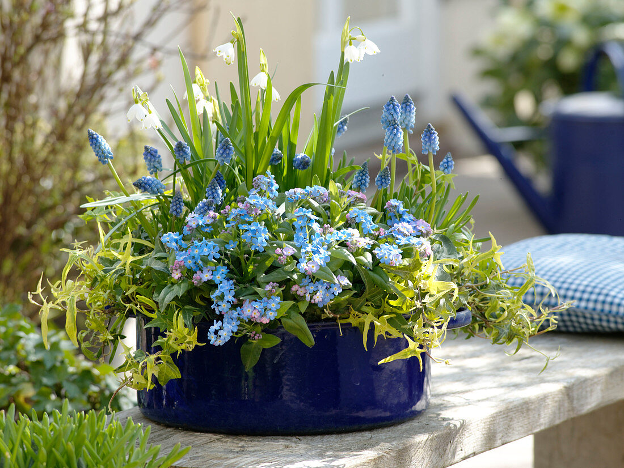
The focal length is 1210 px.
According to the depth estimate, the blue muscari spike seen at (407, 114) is 1.26 metres from the camera.
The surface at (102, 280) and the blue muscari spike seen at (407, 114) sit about 0.36 metres from each other.
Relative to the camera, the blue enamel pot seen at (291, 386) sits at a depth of 1.20 metres.
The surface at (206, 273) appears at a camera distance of 1.17 metres.
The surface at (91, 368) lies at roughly 1.72 metres from the camera.
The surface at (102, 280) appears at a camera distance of 1.23 metres.
